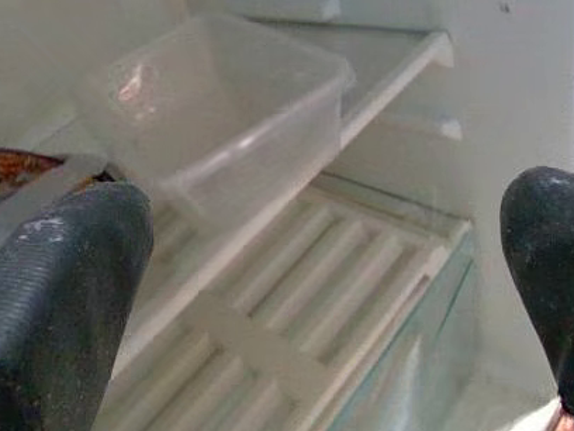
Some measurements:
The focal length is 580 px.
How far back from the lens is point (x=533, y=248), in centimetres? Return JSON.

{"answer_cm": 8.7}

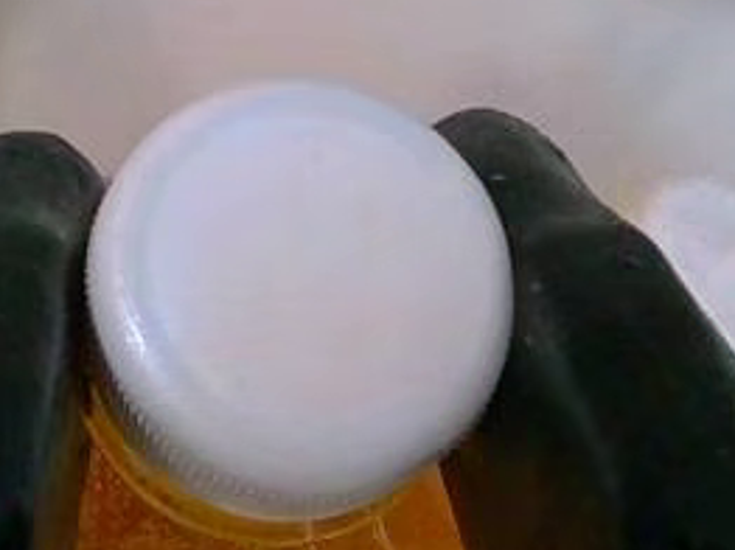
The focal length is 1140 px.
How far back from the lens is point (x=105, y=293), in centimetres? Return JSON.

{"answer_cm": 7.2}

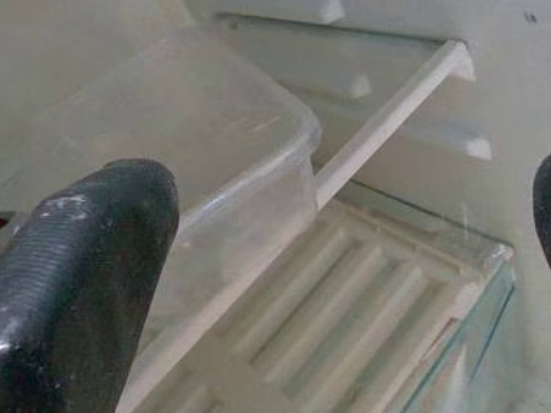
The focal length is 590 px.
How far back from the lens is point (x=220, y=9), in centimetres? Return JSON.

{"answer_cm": 41.4}

